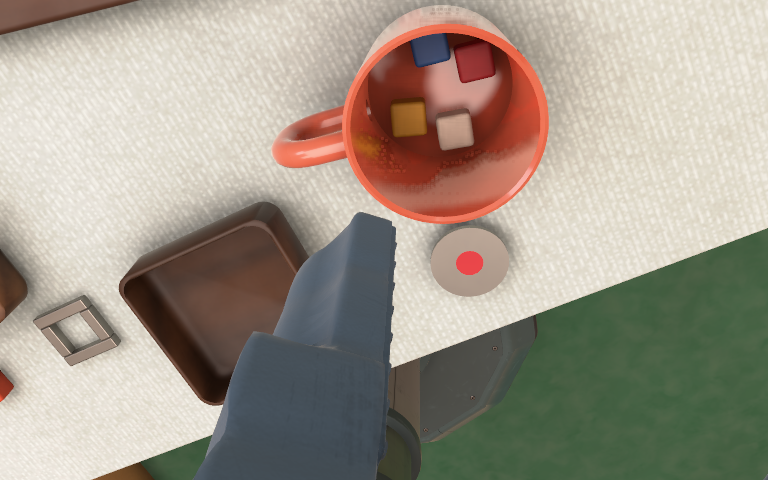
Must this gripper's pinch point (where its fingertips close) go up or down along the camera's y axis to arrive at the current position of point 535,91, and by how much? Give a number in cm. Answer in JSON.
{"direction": "up", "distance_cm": 6.3}

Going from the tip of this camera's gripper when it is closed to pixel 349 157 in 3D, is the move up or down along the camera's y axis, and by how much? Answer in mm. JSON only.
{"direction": "up", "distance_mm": 41}

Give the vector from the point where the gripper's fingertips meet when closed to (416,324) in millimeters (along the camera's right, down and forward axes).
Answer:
(19, 37, 219)

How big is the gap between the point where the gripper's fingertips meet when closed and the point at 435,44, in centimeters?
16.6

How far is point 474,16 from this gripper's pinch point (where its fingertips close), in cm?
15.9

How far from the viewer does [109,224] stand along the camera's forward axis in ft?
1.153

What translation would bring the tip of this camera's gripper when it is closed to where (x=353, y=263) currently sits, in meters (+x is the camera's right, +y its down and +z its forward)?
(-0.004, -0.006, -0.029)

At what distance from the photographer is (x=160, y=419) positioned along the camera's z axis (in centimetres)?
41.0

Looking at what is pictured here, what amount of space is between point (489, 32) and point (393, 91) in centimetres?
8.4

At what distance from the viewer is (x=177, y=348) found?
1.183 feet

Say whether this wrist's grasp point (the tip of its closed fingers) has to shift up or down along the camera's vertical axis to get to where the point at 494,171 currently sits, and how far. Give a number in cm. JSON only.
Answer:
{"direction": "up", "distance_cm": 3.9}

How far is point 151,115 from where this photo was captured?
0.324 m

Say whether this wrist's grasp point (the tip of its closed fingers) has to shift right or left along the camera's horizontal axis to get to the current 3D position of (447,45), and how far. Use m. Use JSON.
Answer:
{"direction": "right", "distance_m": 0.029}

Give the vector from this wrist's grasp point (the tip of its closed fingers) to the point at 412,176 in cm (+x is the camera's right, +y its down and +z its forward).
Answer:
(1.4, -3.8, 14.2)

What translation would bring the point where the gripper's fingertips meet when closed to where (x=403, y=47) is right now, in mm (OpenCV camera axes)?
(10, -96, 147)

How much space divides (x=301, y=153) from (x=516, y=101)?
0.100 m

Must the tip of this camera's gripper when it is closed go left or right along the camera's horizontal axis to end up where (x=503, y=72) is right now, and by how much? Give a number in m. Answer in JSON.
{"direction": "right", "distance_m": 0.055}

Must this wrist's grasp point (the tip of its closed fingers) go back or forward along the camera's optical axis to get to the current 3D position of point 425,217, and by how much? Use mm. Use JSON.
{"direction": "forward", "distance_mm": 111}

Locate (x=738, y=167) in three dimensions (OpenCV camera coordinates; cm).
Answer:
(17.1, -3.5, 32.1)

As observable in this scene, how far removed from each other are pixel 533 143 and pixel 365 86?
0.274 ft
